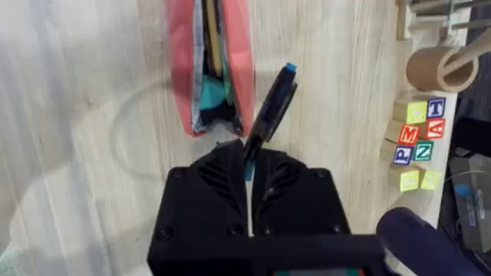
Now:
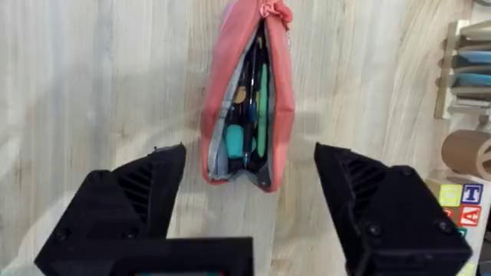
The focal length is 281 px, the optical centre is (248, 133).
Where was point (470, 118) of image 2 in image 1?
[431, 34]
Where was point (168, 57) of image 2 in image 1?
[117, 12]
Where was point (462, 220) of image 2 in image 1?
[429, 134]
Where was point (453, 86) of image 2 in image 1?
[412, 3]
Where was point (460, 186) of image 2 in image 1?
[425, 103]
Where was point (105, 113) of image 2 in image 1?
[63, 83]
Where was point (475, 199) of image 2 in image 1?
[439, 113]
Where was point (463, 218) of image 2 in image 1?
[430, 132]
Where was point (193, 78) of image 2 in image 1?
[149, 32]
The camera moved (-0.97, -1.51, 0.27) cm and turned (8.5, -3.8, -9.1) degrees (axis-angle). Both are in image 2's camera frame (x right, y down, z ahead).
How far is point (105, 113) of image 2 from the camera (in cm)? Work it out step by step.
Same point in image 1: (63, 83)
Lens distortion: small
Without the rotation = (63, 83) rotated by (-8.5, 3.8, 9.1) degrees = (98, 101)
Parallax in y = 101 − 113 = -12 px
Pixels from centre = 101 − 133 = -32 px
Depth = (focal length × move down − pixels from centre × move ahead) / parallax = (281 × (-1.51) − (-32) × 0.27) / (-12) = (-424.31 − (-8.64)) / (-12) = -415.67 / (-12) = 34.6 cm
